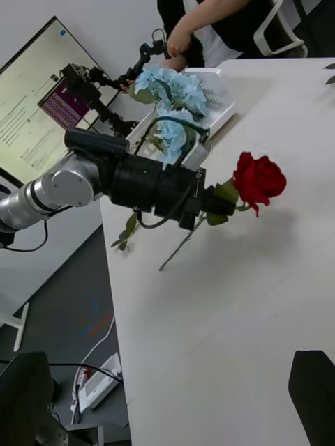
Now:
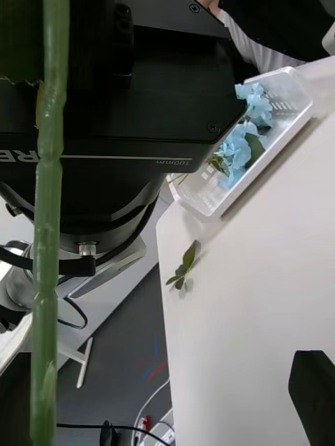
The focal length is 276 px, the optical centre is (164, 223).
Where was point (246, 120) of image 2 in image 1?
[183, 108]
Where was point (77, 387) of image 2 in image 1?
[14, 350]
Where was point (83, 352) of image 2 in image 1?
[19, 318]
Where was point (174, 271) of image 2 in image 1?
[118, 236]
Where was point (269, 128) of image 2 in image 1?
[203, 116]
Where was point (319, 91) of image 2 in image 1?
[243, 90]
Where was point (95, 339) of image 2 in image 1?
[32, 304]
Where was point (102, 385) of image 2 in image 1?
[41, 346]
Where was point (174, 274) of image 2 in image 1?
[118, 238]
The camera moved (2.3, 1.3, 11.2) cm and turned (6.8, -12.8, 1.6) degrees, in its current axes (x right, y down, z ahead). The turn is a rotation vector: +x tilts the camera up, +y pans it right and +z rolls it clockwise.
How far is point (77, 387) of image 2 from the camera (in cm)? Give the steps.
Same point in image 1: (14, 350)
Lens distortion: small
With the camera's turn undone = (14, 350) rotated by (-6.8, 12.8, -1.6) degrees = (84, 382)
Parallax in x = 84 - 77 = 7 px, too small to triangulate
Estimated depth ≈ 262.8 cm
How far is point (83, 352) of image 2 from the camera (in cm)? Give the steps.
Same point in image 1: (19, 318)
Lens distortion: small
With the camera's turn undone = (19, 318) rotated by (-6.8, 12.8, -1.6) degrees = (89, 349)
Parallax in x = 89 - 83 = 6 px, too small to triangulate
Estimated depth ≈ 304.6 cm
